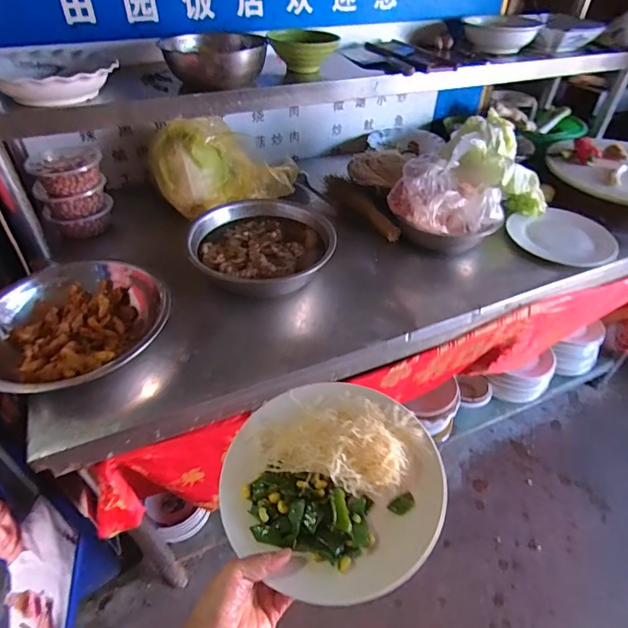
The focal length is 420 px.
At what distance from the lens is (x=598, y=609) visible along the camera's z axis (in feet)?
3.788

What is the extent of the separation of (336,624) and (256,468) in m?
0.895

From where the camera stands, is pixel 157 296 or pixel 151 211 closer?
pixel 157 296

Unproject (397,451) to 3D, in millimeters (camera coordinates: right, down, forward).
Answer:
(94, 155, 478)

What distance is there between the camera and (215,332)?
0.795 metres

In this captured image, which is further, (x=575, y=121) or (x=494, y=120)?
(x=575, y=121)

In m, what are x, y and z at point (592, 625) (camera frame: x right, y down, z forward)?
(0.749, 0.837, 1.137)

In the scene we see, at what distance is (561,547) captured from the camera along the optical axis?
1299 mm

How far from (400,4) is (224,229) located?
3.042 ft

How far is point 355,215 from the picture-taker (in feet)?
3.650

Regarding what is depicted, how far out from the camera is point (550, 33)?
51.01 inches

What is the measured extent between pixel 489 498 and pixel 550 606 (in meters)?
0.317

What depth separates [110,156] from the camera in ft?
3.930

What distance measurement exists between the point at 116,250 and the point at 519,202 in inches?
43.59

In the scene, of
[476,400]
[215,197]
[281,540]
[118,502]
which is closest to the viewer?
[281,540]

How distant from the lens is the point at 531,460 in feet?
5.025

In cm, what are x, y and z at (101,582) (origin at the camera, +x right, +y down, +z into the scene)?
(-58.7, 74.1, 117.0)

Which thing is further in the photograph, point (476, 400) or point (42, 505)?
point (476, 400)

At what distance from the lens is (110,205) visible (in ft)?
3.429

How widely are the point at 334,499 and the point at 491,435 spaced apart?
1.345 m

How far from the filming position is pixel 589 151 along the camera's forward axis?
1.229 meters

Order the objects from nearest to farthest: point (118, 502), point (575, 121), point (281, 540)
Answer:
point (281, 540) → point (118, 502) → point (575, 121)

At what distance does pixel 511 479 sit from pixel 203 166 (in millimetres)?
1412
